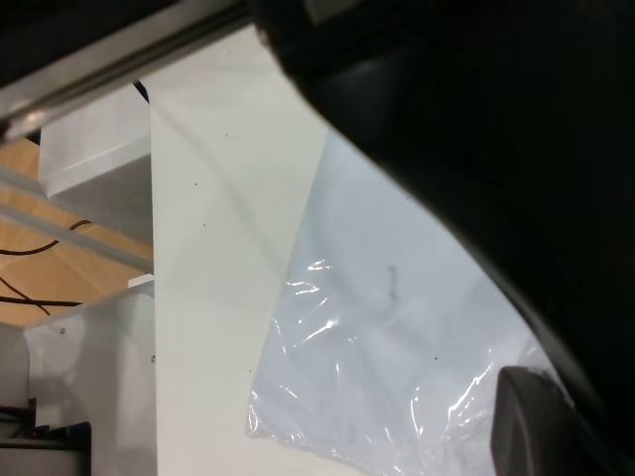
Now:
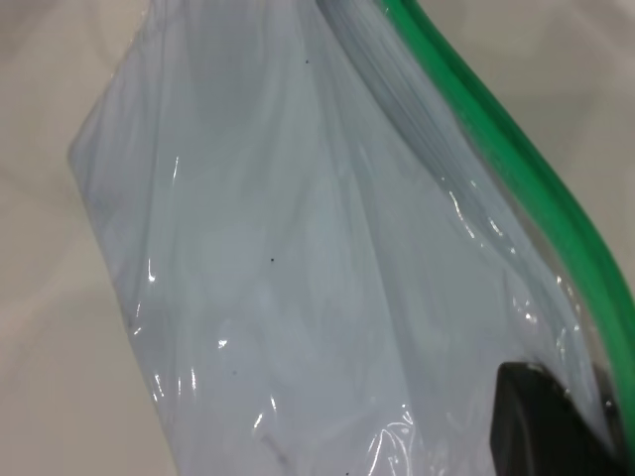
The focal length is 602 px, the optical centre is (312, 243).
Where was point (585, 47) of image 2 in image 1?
out of view
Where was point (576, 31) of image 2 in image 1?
out of view
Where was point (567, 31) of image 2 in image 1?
out of view
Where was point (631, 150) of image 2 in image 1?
out of view
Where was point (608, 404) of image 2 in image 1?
on the gripper
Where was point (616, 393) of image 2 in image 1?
on the gripper
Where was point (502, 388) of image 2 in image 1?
on the gripper
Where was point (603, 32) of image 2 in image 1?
out of view
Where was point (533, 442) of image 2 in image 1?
on the gripper
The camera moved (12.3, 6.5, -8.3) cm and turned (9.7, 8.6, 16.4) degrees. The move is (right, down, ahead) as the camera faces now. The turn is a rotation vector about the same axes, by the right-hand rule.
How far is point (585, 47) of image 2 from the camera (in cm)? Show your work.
Match in image 1: out of view, so can't triangulate
Depth by eye ≈ 23.8 cm
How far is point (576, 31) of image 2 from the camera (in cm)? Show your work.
Match in image 1: out of view, so can't triangulate
Depth by eye ≈ 24.1 cm
